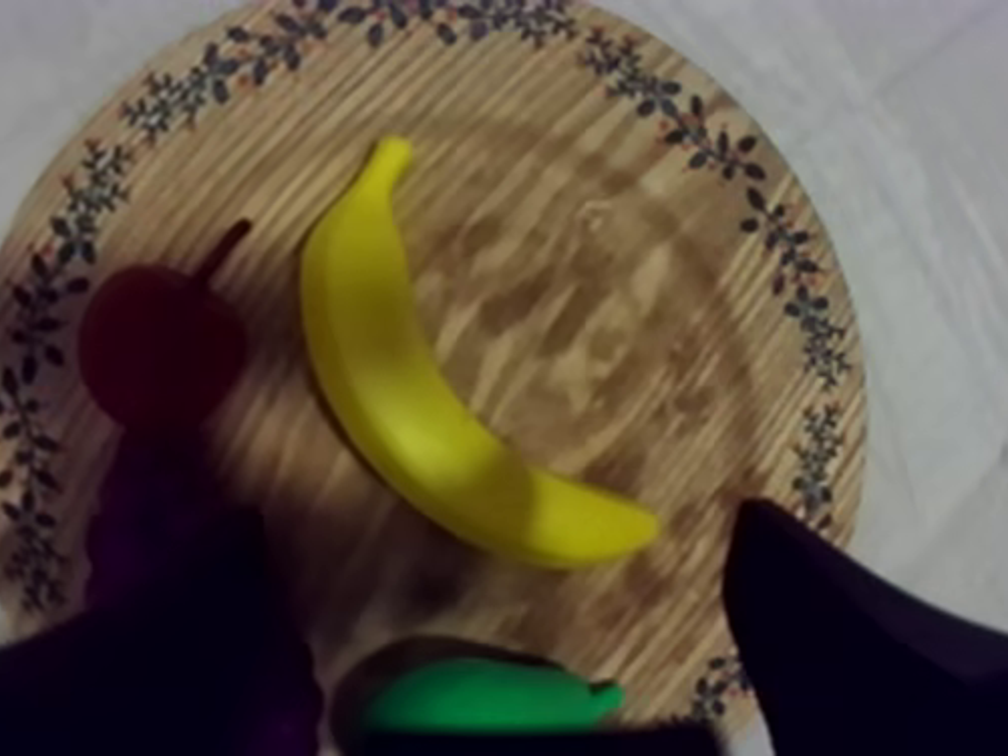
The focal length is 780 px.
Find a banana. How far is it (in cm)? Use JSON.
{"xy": [415, 423], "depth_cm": 22.1}
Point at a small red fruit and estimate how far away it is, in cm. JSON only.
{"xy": [155, 342], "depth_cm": 20.0}
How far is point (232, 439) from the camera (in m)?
0.240
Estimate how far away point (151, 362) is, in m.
0.200
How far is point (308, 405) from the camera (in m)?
0.244
